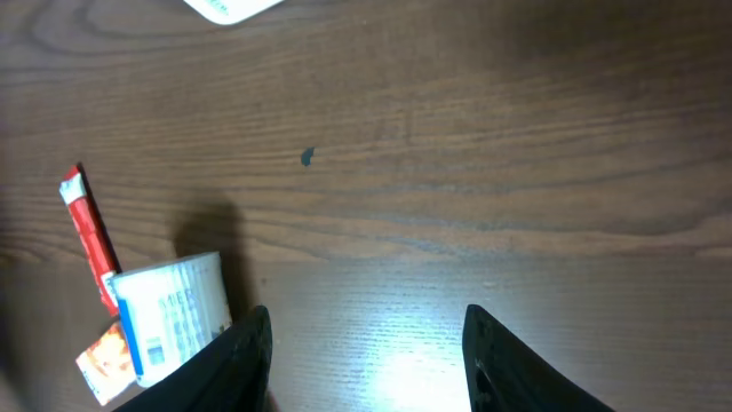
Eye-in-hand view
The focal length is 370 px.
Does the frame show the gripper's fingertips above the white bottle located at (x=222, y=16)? No.
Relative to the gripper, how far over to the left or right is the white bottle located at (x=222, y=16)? Left by 4.5in.
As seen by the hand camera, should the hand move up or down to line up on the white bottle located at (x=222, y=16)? Up.
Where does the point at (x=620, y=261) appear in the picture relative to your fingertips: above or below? Above.
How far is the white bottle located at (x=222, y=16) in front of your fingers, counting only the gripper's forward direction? 10.3in.
